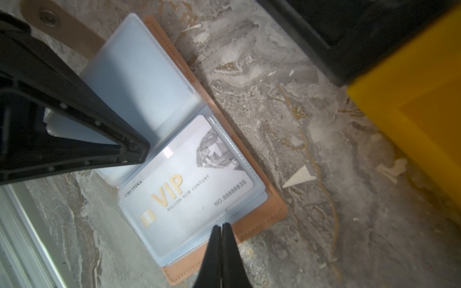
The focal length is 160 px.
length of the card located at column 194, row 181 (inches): 3.5
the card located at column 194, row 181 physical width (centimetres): 5.5
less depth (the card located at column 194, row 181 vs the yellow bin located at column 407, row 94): yellow bin
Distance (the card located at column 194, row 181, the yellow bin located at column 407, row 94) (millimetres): 105
